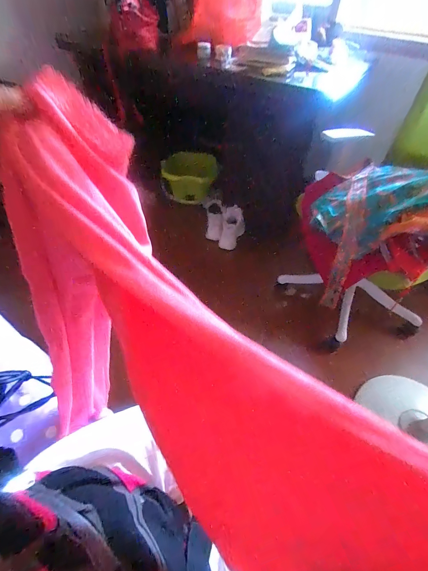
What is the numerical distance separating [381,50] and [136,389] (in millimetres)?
1680

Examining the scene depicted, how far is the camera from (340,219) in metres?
0.922

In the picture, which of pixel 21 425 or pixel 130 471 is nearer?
pixel 130 471

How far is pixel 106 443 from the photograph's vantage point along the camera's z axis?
34.7 centimetres

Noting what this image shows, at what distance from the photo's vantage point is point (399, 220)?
79.8 cm

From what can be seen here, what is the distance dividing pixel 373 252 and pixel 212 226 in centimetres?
89.2

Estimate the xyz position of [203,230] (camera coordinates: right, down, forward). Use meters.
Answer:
(-0.060, -0.306, 1.609)

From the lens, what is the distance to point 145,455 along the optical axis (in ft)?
1.139

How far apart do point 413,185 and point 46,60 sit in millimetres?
924

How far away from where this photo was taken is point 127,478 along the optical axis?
324mm

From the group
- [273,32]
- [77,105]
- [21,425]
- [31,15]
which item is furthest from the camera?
[273,32]

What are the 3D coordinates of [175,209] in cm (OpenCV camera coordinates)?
(-22.4, -44.5, 170.2)

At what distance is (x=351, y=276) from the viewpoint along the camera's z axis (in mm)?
931

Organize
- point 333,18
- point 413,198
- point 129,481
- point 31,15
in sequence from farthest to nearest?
point 333,18, point 413,198, point 129,481, point 31,15

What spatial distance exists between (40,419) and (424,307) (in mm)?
1639

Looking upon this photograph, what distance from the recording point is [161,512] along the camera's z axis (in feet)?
1.044

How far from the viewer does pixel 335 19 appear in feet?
4.424

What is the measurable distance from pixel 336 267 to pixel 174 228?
3.210ft

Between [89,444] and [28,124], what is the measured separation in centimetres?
34.1

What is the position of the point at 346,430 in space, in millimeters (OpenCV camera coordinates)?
(77, 84, 168)

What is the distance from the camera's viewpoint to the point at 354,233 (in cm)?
88.3

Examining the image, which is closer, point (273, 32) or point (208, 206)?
point (273, 32)
